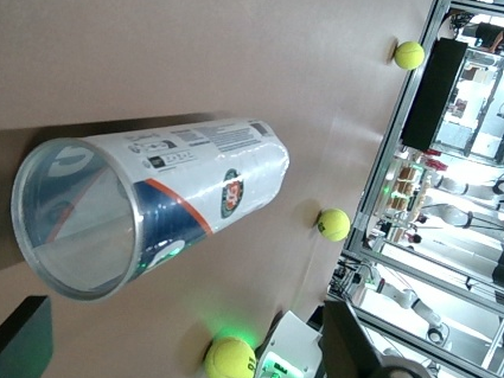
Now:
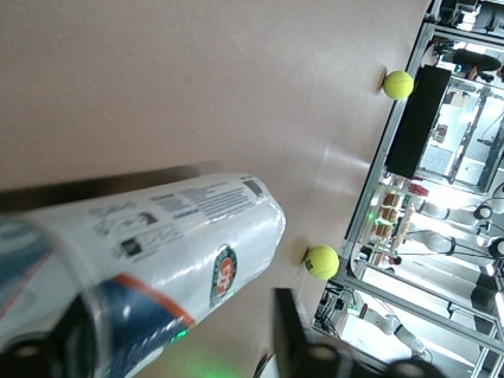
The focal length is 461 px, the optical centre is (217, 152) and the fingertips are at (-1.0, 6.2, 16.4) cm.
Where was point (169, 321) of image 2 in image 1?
[189, 217]
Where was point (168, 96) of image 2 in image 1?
[187, 51]
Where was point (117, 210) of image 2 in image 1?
[145, 137]
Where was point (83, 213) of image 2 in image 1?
[120, 138]
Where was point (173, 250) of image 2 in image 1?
[189, 168]
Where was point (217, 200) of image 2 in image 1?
[226, 136]
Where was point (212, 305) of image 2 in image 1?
[223, 216]
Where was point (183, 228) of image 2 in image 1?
[197, 153]
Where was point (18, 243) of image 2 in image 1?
[72, 168]
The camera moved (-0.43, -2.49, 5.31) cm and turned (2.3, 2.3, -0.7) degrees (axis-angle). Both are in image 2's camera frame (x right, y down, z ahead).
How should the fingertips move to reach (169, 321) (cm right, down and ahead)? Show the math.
Same point in image 1: (189, 217)
Lens distortion: small
Corrected for the turn = (189, 217) rotated by (-2.3, -2.3, 0.7) degrees = (169, 236)
Shift in y = 236 - 321 = -85 px
Pixels from centre = 236 - 152 = 84 px
Depth = (focal length · move down - pixels from centre · move ahead) / shift = (461 · (-2.49) - 84 · 5.31) / (-85) = (-1147.89 - 446.04) / (-85) = -1593.93 / (-85) = 18.8 cm
Right of the camera = (x - centre x) · depth / focal length = (169 - 217) · 18.8 / 461 = -2.0 cm
Down from the camera = (y - centre y) · depth / focal length = (321 - 152) · 18.8 / 461 = 6.9 cm
From the fingertips = (right, down, depth) - fingertips = (-2.0, 6.9, 18.8) - (-1.0, 6.2, 16.4) = (-1.0, 0.7, 2.4) cm
Between the fingers? no
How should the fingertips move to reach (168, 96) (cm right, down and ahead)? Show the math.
Same point in image 1: (187, 51)
Lens distortion: small
Corrected for the turn = (187, 51) rotated by (-2.3, -2.3, 0.7) degrees = (170, 69)
Shift in y = 69 - 96 = -27 px
Pixels from centre = 69 - 152 = -83 px
Depth = (focal length · move down - pixels from centre · move ahead) / shift = (461 · (-2.49) - (-83) · 5.31) / (-27) = (-1147.89 - (-440.73)) / (-27) = -707.16 / (-27) = 26.2 cm
Right of the camera = (x - centre x) · depth / focal length = (168 - 217) · 26.2 / 461 = -2.8 cm
Down from the camera = (y - centre y) · depth / focal length = (96 - 152) · 26.2 / 461 = -3.2 cm
From the fingertips = (right, down, depth) - fingertips = (-2.8, -3.2, 26.2) - (-1.0, 6.2, 16.4) = (-1.8, -9.4, 9.8) cm
Between the fingers? no
